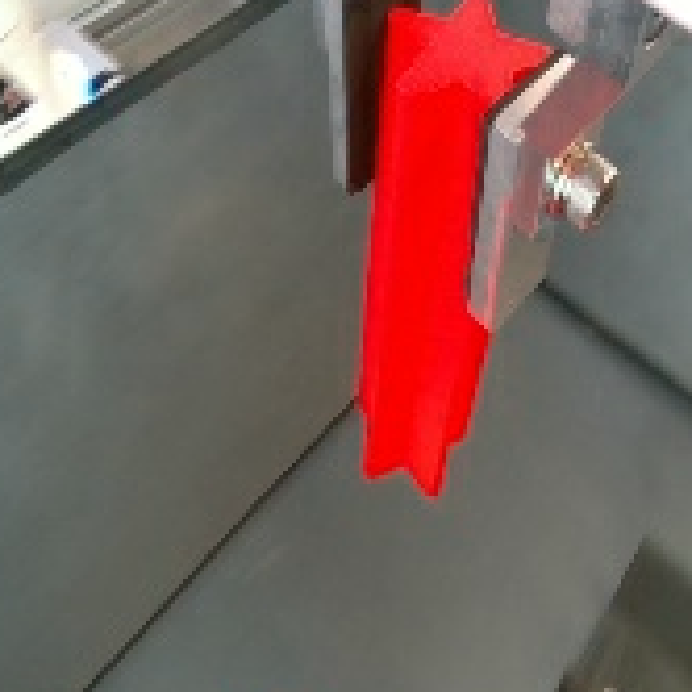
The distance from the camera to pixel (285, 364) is 18 in.
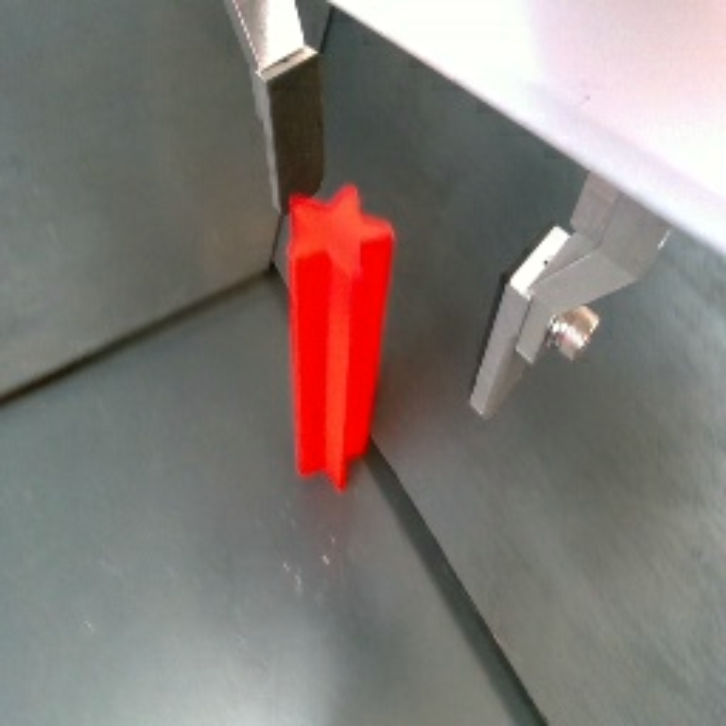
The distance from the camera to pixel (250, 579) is 7 in.
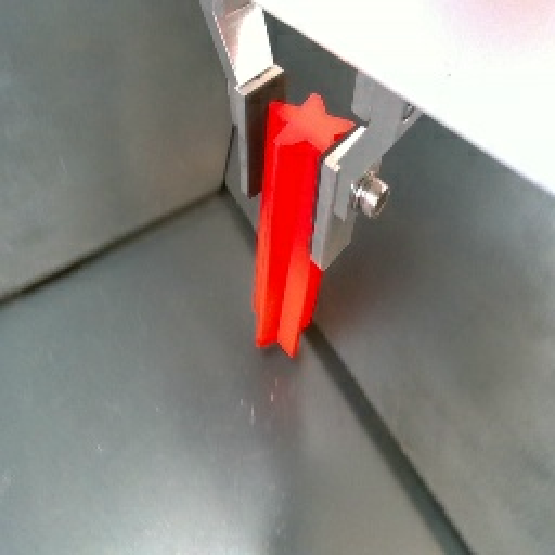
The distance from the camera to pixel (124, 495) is 7 in.
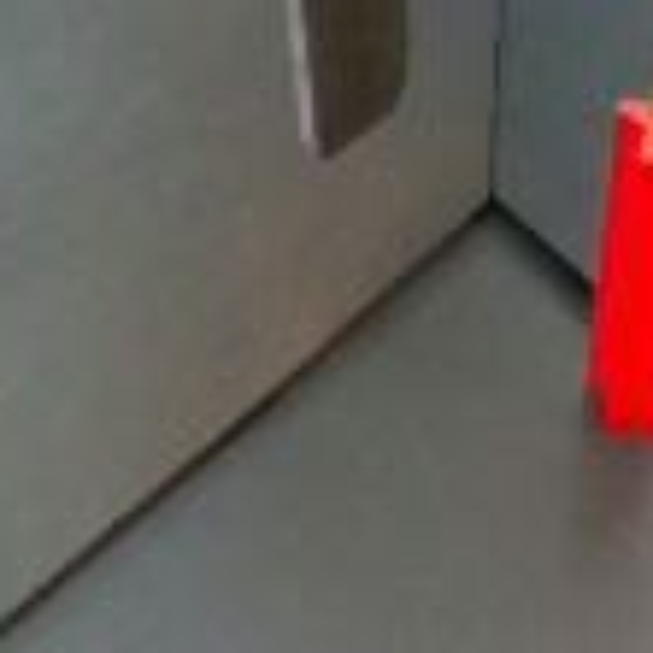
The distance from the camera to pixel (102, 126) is 14 in.
